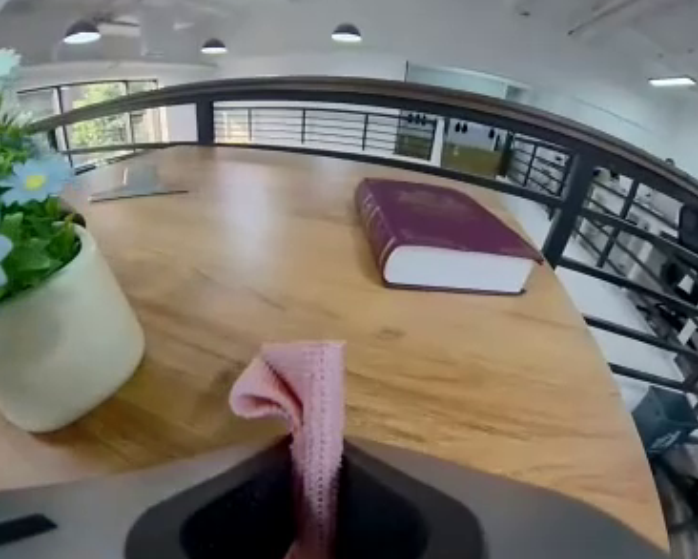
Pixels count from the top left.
Question: Could you figure out which of the dark red book at (441, 239) and the spot at (92, 414) is farther away?
Answer: dark red book at (441, 239)

Question: So how far is the pink cloth at (307, 392) from the dark red book at (441, 239), in m? Number only.
Answer: 0.208

Question: How far does the camera sit from the spot at (374, 145), in m? Number only.
Answer: 5.579

Question: In terms of distance from the camera, does the pink cloth at (307, 392) exceed the spot at (321, 98)?
Answer: nope

Question: Distance from the spot at (477, 283) to the spot at (510, 117), in m? Number only.
Answer: 0.676

Question: Tell which is farther away: the spot at (109, 317) or the spot at (317, 363).
Answer: spot at (109, 317)

Question: What's the distance to the spot at (510, 117) from the camera position, in m? Number only.
Answer: 0.681

